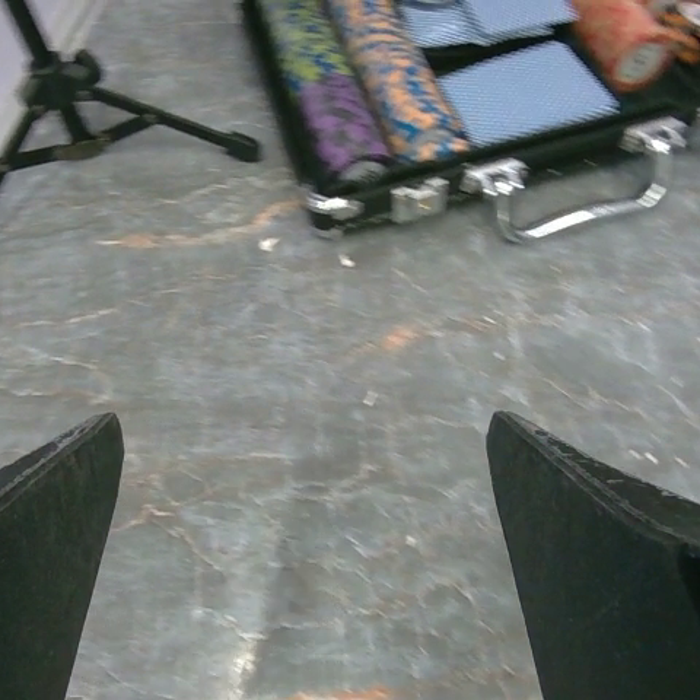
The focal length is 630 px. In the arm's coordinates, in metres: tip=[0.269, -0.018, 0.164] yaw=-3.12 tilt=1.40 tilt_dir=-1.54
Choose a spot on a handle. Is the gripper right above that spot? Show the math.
Handle: pixel (656, 137)
Where the gripper would land: (328, 561)
Offset right in the image ≈ 0.187 m
Offset up in the image ≈ 0.214 m
Image right, in the arm's axes = (cos(yaw), sin(yaw)) = (cos(-3.12), sin(-3.12)) = (-1.000, -0.022)
Image up, in the arm's axes = (-sin(yaw), cos(yaw)) = (0.022, -1.000)
Move = offset right × image right + offset up × image up = 0.187 × (-1.000, -0.022) + 0.214 × (0.022, -1.000) = (-0.182, -0.218) m
Target = tip + move = (0.269, -0.018) + (-0.182, -0.218) = (0.087, -0.236) m
Length of the move = √((-0.182)² + (-0.218)²) = 0.284 m
Lined up (within 0.02 m)? 0.284 ≥ 0.02, so no
